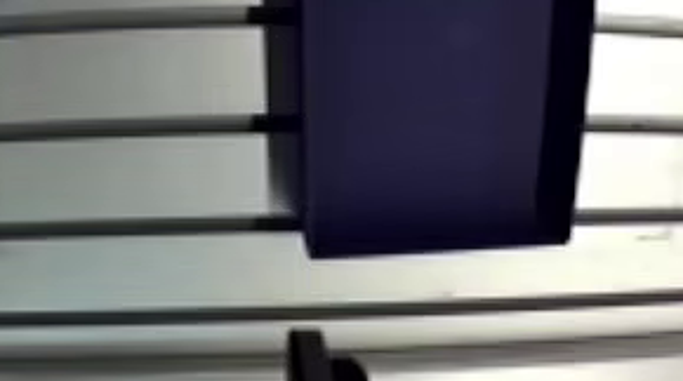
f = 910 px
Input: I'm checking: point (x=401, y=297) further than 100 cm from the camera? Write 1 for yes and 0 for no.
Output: 0
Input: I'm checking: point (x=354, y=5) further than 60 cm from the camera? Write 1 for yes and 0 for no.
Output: 0
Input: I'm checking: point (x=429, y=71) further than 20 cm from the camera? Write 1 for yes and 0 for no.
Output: 1
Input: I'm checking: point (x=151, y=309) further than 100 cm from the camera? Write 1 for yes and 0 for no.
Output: 0
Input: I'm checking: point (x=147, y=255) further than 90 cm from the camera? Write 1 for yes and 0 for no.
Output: 0
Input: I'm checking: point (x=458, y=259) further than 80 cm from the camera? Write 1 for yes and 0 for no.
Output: 0
